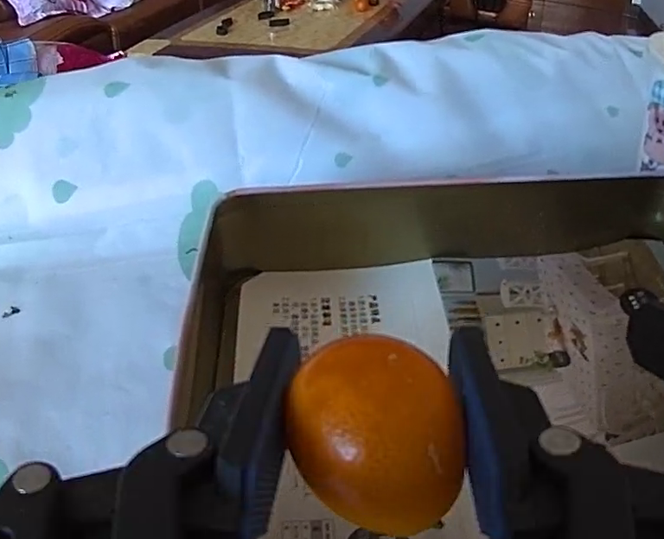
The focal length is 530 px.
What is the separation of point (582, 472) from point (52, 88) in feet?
0.939

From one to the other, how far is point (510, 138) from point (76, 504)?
0.253 metres

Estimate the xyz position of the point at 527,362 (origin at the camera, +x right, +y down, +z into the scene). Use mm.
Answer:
(71, 36, 184)

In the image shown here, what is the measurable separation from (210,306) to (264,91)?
0.422 ft

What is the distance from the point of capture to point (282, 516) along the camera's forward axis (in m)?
0.147

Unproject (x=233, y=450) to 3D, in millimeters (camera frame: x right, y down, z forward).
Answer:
(-16, 29, 81)

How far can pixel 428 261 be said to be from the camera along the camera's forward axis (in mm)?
223

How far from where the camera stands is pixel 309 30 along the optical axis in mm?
1460

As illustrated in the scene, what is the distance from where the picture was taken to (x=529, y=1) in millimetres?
2693

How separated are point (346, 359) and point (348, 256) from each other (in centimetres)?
12.4

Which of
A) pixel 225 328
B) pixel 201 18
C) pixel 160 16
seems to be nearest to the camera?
pixel 225 328

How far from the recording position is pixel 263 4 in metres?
1.650

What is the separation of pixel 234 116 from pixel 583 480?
0.742ft

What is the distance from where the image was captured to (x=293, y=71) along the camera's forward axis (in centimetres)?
26.4

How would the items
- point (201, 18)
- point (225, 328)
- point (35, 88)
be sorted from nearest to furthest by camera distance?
point (225, 328) < point (35, 88) < point (201, 18)

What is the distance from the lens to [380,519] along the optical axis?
0.090m

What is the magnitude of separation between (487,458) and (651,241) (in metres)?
0.190

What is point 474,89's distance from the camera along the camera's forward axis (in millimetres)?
260

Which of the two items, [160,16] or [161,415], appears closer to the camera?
[161,415]

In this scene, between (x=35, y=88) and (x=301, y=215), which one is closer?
(x=301, y=215)

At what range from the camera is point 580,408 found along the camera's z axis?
0.168m

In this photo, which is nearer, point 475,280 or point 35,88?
point 475,280

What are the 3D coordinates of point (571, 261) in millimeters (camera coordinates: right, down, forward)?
(108, -2, 223)
